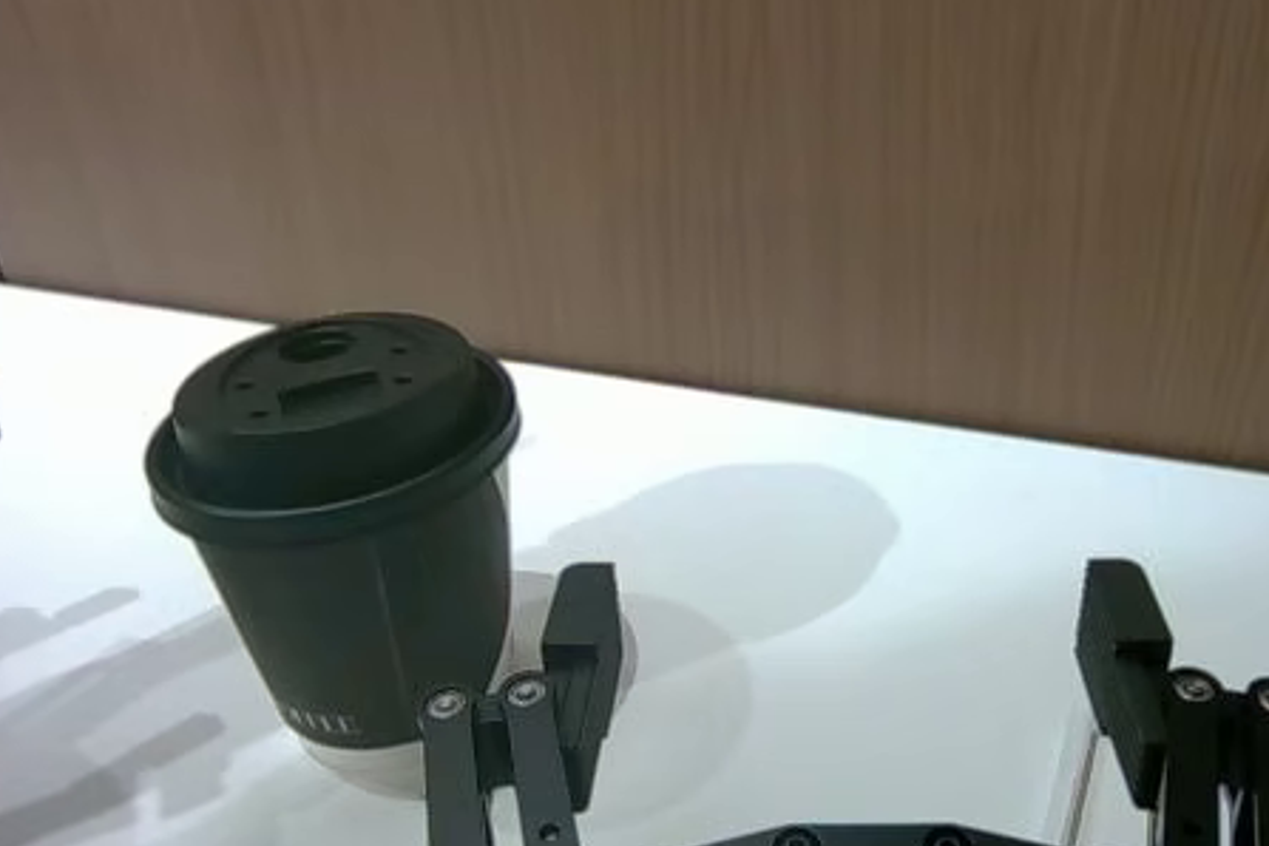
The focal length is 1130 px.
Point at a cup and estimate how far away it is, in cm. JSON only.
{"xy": [330, 455], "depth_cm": 25.5}
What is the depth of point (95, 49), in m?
0.528
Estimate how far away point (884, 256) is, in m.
0.443
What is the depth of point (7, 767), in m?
0.309
